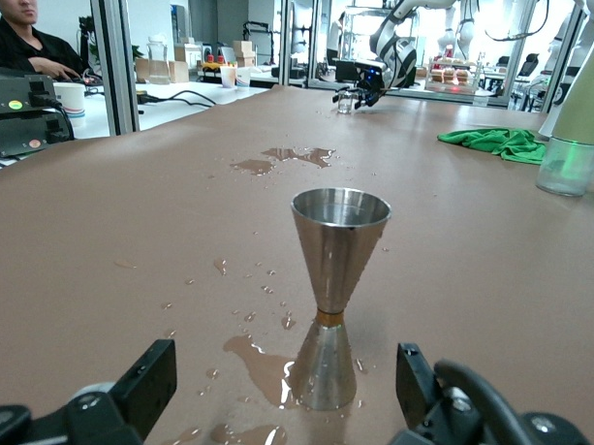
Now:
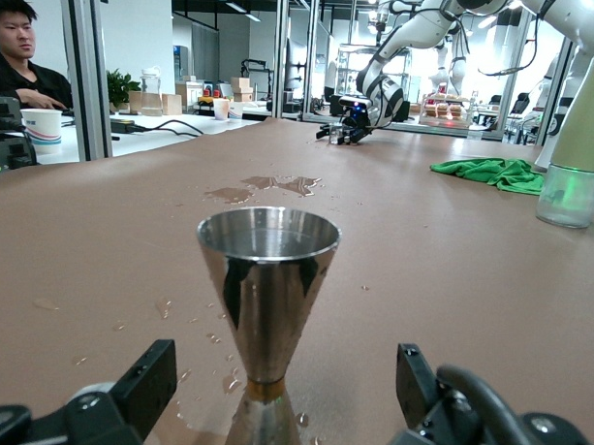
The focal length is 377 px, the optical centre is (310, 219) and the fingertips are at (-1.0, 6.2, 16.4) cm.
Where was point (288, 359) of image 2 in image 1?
[348, 297]
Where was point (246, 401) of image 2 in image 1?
[316, 327]
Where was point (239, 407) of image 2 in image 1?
[310, 332]
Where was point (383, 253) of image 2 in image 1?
[398, 220]
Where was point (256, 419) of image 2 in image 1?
[323, 339]
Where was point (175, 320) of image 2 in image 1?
[233, 276]
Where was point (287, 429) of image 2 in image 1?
[343, 347]
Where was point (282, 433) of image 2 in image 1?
[341, 350]
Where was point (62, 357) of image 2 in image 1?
[152, 304]
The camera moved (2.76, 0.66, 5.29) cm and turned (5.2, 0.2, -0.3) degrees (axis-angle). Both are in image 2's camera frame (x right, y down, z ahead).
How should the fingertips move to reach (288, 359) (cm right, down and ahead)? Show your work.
Match in image 1: (348, 297)
Lens distortion: small
With the camera's turn undone = (348, 297) rotated by (-5.2, -0.2, 0.3) degrees = (347, 334)
Disparity in x = 347 - 288 = 59 px
Pixels from centre = 347 - 310 = 37 px
Depth = (focal length · move right - pixels from centre · move ahead) / disparity = (377 · 2.76 - 37 · 5.29) / 59 = (1040.52 - 195.73) / 59 = 844.79 / 59 = 14.3 cm
Right of the camera = (x - centre x) · depth / focal length = (288 - 310) · 14.3 / 377 = -0.8 cm
Down from the camera = (y - centre y) · depth / focal length = (359 - 219) · 14.3 / 377 = 5.3 cm
From the fingertips = (right, down, depth) - fingertips = (-0.8, 5.3, 14.3) - (-1.0, 6.2, 16.4) = (0.2, -0.9, -2.1) cm
Between the fingers? maybe
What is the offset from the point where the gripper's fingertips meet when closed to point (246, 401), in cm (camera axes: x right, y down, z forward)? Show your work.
Match in image 1: (316, 327)
Lens distortion: small
With the camera's turn undone = (316, 327) rotated by (-5.2, -0.2, 0.3) degrees = (314, 365)
Disparity in x = 314 - 246 = 68 px
Pixels from centre = 314 - 310 = 4 px
Depth = (focal length · move right - pixels from centre · move ahead) / disparity = (377 · 2.76 - 4 · 5.29) / 68 = (1040.52 - 21.16) / 68 = 1019.36 / 68 = 15.0 cm
Right of the camera = (x - centre x) · depth / focal length = (246 - 310) · 15.0 / 377 = -2.5 cm
Down from the camera = (y - centre y) · depth / focal length = (401 - 219) · 15.0 / 377 = 7.2 cm
From the fingertips = (right, down, depth) - fingertips = (-2.5, 7.2, 15.0) - (-1.0, 6.2, 16.4) = (-1.5, 1.0, -1.4) cm
Between the fingers? yes
